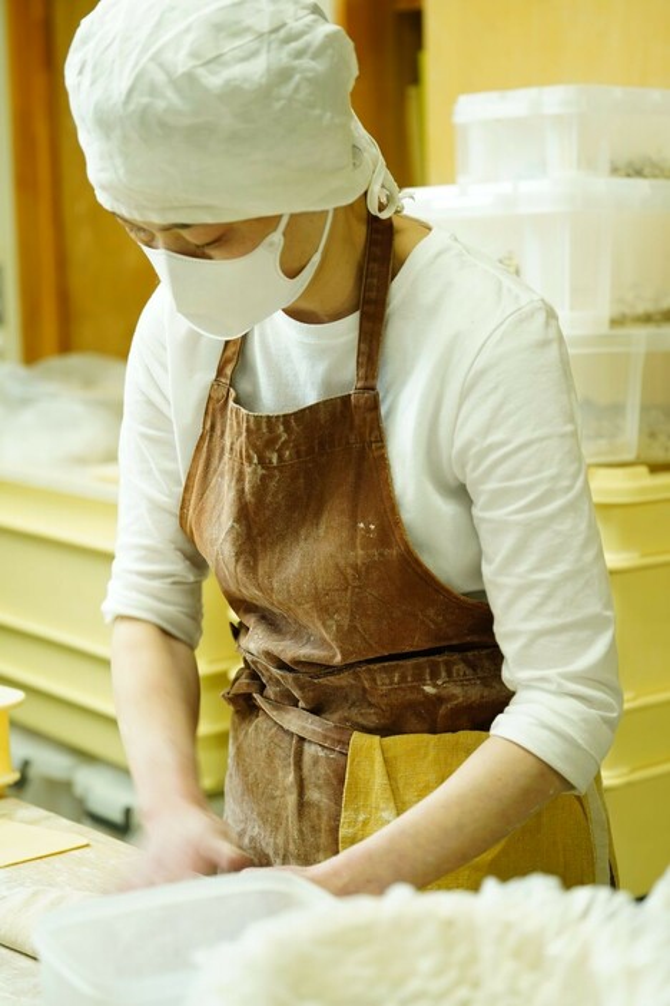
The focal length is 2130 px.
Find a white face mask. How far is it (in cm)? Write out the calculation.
Position in the image: (234, 284)
Opposite edges: (172, 295), (317, 267)
Size in pixels = sqrt((317 - 172)^2 + (295 - 267)^2) = 148 px
Physical size ≈ 13.3 cm
Depth = focal length * physical size / size in pixels = 2130 * 13.3 / 148 = 191.4 cm
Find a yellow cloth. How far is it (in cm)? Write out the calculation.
Position in the image: (431, 765)
Opposite edges: (348, 765), (606, 860)
Size in pixels = sqrt((606 - 348)^2 + (860 - 765)^2) = 275 px
Physical size ≈ 25.7 cm
Depth = focal length * physical size / size in pixels = 2130 * 25.7 / 275 = 199.1 cm
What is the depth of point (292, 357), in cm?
204.4
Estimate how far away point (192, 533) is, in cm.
212.7
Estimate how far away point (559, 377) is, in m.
1.881
